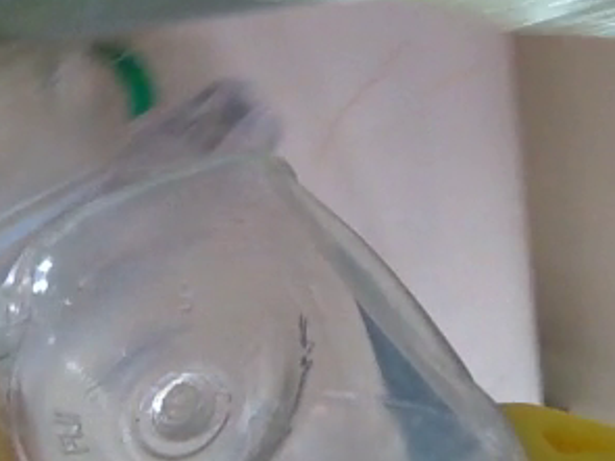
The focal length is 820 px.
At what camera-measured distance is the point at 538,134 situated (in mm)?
779

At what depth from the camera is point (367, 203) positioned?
1.779ft

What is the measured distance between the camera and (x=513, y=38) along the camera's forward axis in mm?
723

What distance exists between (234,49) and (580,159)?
0.434 m

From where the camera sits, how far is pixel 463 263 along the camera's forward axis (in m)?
0.646

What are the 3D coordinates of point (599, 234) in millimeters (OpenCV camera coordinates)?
(262, 2, 764)

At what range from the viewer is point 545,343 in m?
0.811

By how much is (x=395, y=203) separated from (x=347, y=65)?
10.3 centimetres

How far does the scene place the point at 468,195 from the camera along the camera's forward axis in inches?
25.62

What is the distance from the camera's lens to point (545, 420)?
0.087 metres

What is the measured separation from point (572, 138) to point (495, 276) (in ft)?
0.551

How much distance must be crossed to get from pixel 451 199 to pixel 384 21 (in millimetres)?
148

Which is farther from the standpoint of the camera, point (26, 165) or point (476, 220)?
point (476, 220)

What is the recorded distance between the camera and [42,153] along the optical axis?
0.342 metres

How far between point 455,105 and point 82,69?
382mm

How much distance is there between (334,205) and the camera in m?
0.513

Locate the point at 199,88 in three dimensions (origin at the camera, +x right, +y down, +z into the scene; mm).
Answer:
(-57, -74, 419)

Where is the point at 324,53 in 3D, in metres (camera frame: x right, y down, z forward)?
(0.010, -0.110, 0.503)

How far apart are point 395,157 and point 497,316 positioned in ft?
0.633
